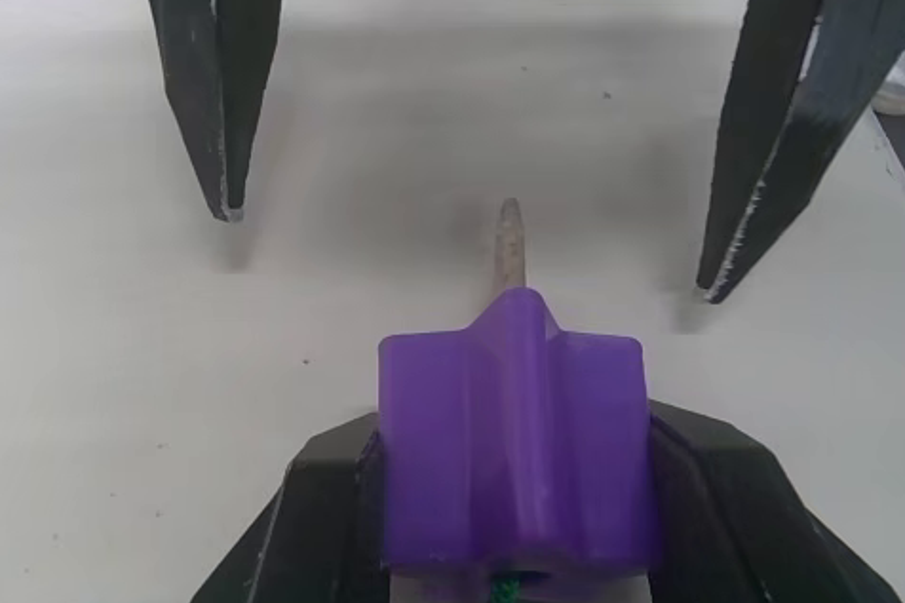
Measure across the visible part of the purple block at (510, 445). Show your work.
Actual size ≈ 2.9 cm
Endpoints: (386, 451), (646, 440)
Apparent size = √((646 - 386)² + (451 - 440)²) = 260 px
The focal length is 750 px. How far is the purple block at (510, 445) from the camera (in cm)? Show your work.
Depth = focal length × actual size / apparent size = 750 × 2.9 / 260 = 8.4 cm
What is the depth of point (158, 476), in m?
0.100
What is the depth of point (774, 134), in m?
0.093
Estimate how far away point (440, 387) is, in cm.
8.7
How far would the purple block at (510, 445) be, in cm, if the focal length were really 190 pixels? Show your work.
Depth = focal length × actual size / apparent size = 190 × 2.9 / 260 = 2.1 cm
